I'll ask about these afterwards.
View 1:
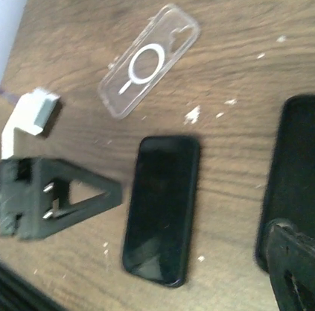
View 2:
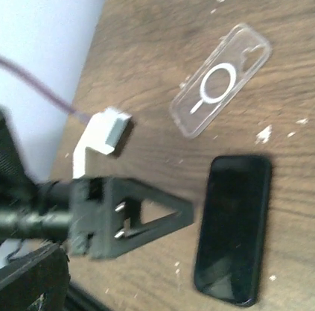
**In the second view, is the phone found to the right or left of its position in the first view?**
right

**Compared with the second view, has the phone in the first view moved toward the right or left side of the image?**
left

